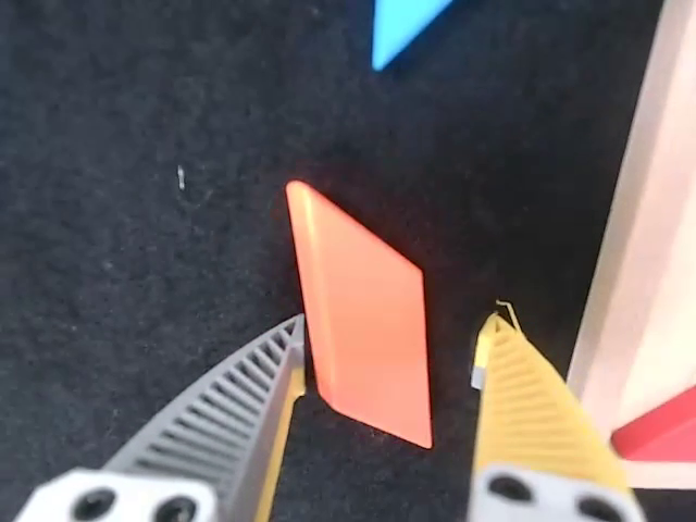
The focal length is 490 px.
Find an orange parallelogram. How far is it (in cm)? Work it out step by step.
Position in the image: (361, 287)
Edge pixels: (308, 323), (423, 304)
Size in pixels = √((423 - 308)² + (323 - 304)²) = 117 px
Actual size ≈ 2.5 cm
Distance = focal length · actual size / size in pixels = 490 · 2.5 / 117 = 10.5 cm
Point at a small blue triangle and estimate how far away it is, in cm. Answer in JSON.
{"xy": [399, 19], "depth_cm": 7.7}
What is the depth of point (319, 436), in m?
0.129
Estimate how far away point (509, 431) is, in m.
0.087
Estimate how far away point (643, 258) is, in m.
0.101
